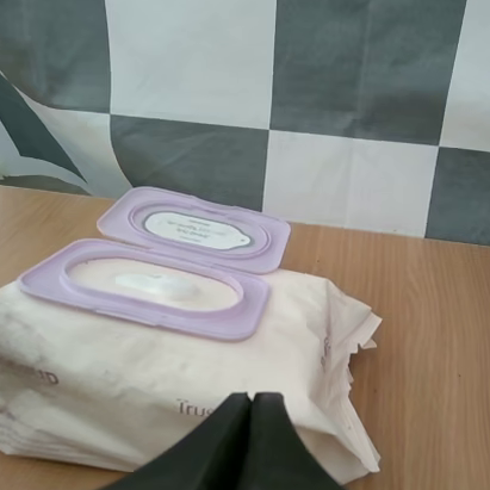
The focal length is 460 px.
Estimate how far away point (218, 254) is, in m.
0.27
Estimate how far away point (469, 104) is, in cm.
38.6
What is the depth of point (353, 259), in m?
0.40
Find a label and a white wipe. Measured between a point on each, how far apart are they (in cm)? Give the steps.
Label: at (177, 227), depth ≈ 29.0 cm
White wipe: at (44, 379), depth ≈ 20.1 cm
Gap in the image plane ≈ 8.5 cm
Depth gap = 29.0 − 20.1 = 8.9 cm
Distance = √(gap in the image plane² + depth gap²) = √(8.5² + 8.9²) = 12.3 cm
